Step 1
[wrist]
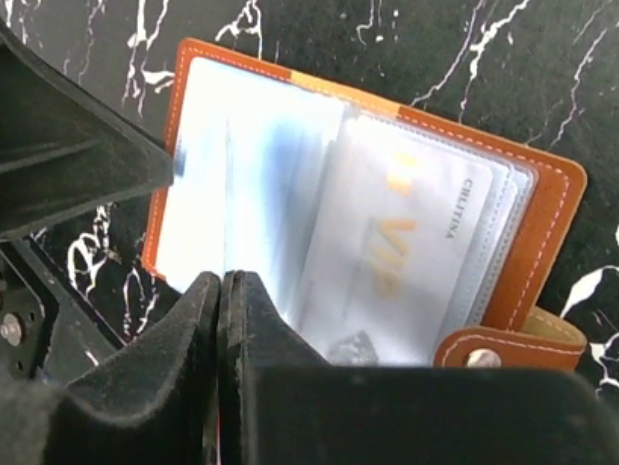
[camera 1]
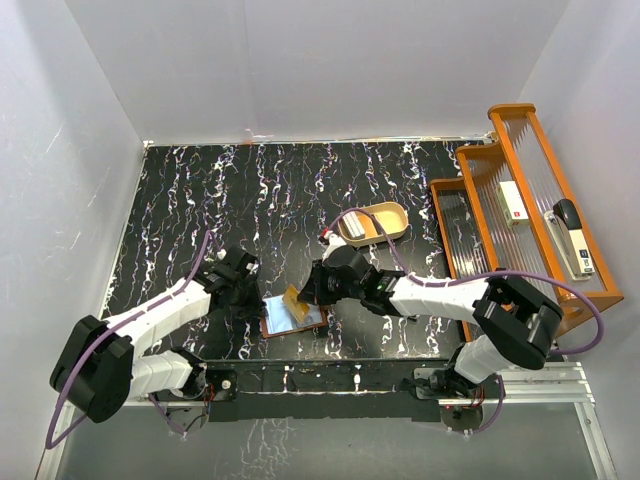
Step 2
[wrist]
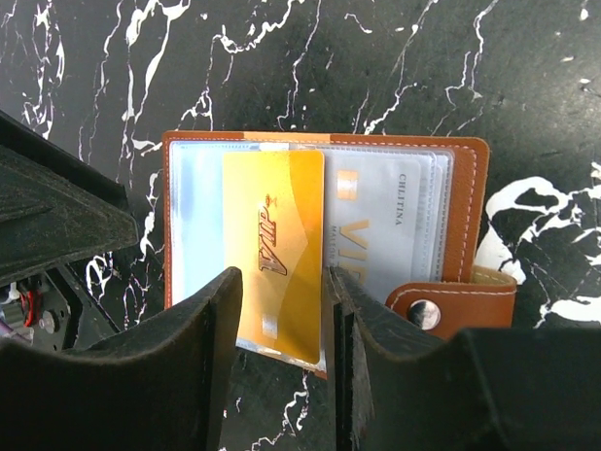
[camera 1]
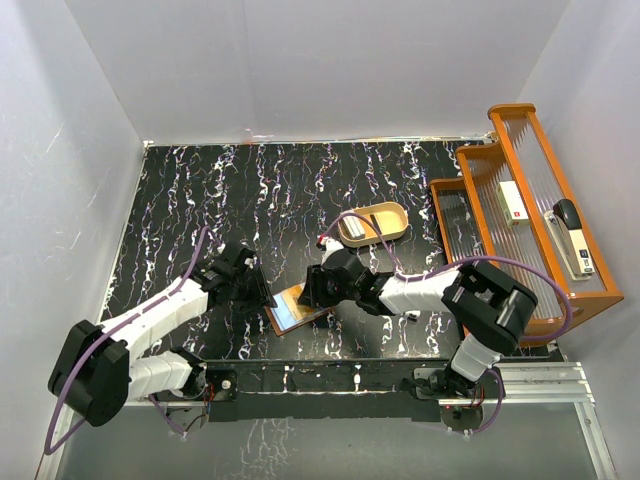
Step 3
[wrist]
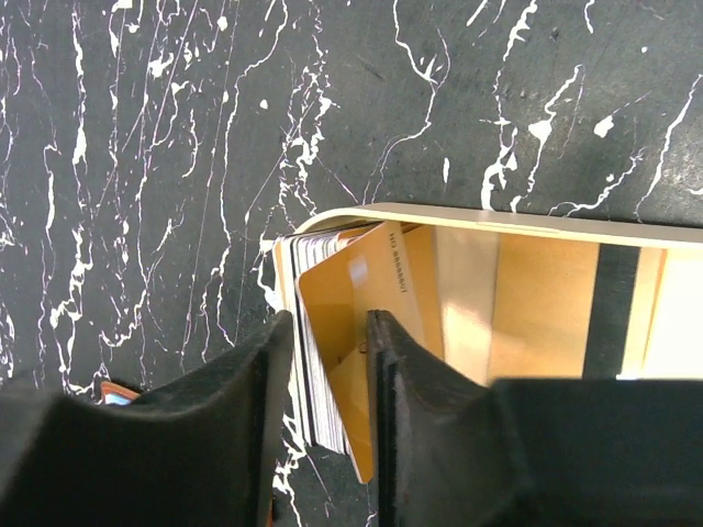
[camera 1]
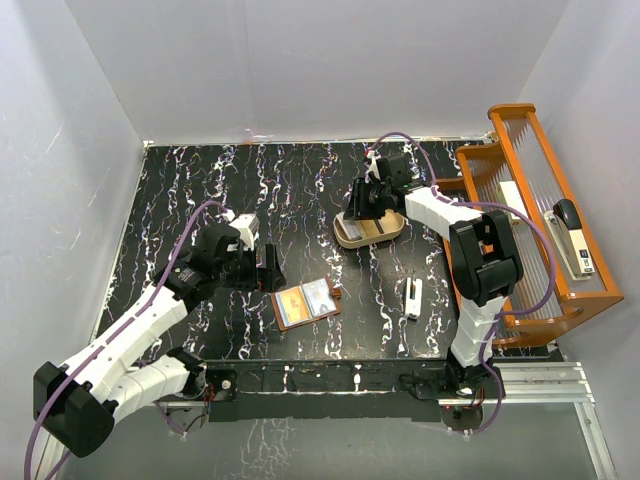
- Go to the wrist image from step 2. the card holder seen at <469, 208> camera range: 11.8 cm
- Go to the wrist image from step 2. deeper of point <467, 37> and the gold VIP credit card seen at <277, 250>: the gold VIP credit card seen at <277, 250>
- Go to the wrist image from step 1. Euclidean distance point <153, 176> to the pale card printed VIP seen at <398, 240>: 9.5 cm
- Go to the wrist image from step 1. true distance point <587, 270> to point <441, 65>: 7.2 cm
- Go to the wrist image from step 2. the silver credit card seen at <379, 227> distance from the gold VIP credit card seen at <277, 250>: 4.5 cm
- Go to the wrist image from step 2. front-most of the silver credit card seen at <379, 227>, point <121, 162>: the silver credit card seen at <379, 227>
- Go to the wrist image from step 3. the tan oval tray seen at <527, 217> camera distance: 16.2 cm
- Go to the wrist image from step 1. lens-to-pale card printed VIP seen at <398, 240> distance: 18.8 cm
